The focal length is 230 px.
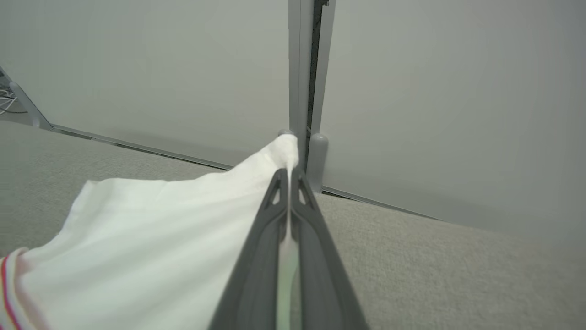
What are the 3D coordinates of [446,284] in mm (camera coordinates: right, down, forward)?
(122, 96, 170)

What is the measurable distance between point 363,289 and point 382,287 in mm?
16

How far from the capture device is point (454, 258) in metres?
0.189

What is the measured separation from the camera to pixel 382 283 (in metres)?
0.167

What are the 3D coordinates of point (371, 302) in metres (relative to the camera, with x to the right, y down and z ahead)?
(0.058, 0.100, 0.157)

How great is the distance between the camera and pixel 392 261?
7.21 inches

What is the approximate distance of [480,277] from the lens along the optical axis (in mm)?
177

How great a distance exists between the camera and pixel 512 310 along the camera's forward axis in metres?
0.156

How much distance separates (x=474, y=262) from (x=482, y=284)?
2.0cm

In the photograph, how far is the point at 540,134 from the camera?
1.021ft

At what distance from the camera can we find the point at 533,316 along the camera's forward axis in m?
0.152

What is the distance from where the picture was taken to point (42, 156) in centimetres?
26.0

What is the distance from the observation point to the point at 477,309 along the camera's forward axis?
15.6cm

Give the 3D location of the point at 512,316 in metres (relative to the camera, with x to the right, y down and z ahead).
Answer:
(0.163, 0.113, 0.152)
